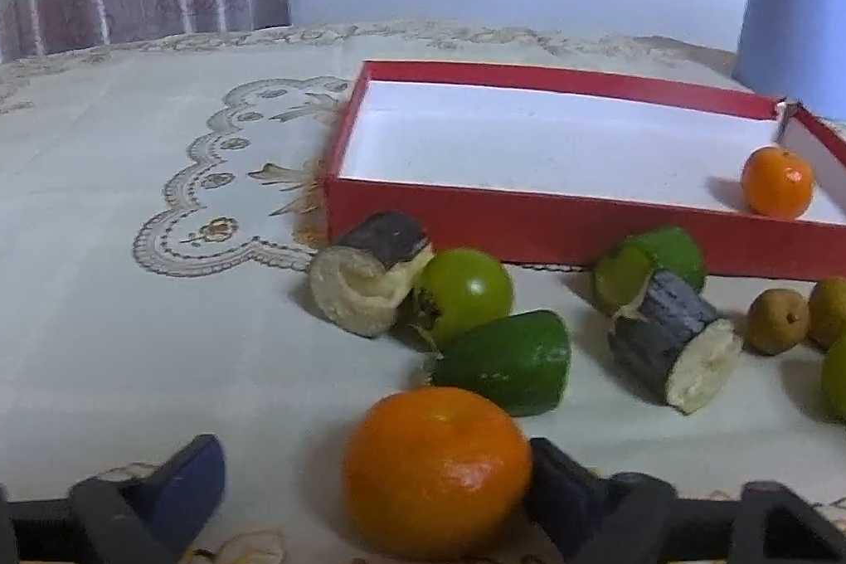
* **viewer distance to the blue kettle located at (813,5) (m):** 0.426
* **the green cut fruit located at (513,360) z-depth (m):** 0.166
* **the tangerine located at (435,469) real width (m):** 0.042
